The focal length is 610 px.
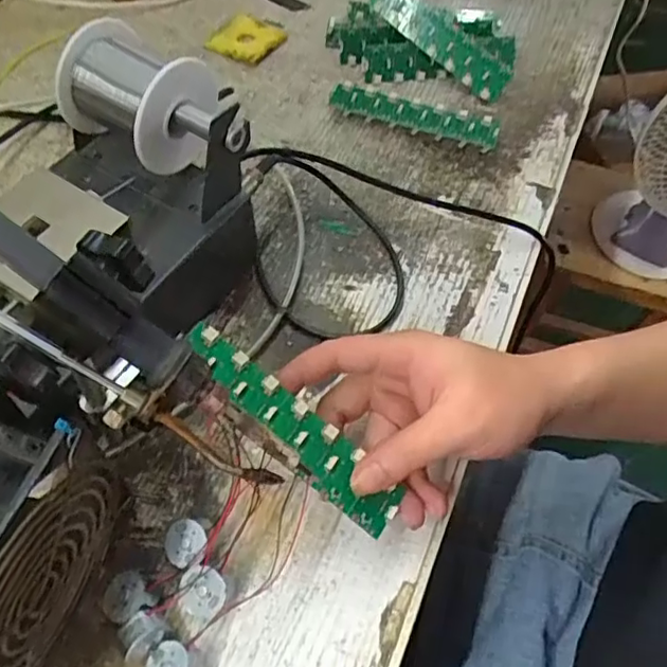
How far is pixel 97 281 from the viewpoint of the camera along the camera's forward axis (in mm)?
229

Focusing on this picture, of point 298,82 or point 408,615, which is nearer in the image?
point 408,615

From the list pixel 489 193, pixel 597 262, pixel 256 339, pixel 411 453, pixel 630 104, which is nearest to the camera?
pixel 411 453

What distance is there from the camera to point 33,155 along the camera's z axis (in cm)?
45.6

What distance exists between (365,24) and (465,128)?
13.9cm

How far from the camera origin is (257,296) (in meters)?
0.41

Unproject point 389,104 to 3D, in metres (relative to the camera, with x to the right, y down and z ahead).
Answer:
(0.044, -0.182, 0.486)

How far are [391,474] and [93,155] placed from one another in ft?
0.88

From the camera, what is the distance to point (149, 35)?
546 millimetres

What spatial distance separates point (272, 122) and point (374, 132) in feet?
0.28

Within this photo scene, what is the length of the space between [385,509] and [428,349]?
0.08m

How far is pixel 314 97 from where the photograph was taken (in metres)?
0.52

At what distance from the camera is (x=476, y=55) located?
0.51 meters

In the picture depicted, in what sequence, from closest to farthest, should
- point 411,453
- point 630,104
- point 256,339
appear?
point 411,453
point 256,339
point 630,104

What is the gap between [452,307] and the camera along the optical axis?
16.47 inches

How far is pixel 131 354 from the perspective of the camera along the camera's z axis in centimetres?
23.9

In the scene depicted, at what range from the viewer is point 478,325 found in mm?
410

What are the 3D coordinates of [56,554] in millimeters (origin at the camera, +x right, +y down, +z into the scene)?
(-117, 93, 258)

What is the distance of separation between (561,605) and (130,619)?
0.28m

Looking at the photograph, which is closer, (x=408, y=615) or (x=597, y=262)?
(x=408, y=615)

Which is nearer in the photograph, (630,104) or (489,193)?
(489,193)

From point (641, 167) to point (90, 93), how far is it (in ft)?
2.00

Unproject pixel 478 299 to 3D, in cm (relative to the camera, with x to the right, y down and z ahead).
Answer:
(9.9, -2.4, 42.3)
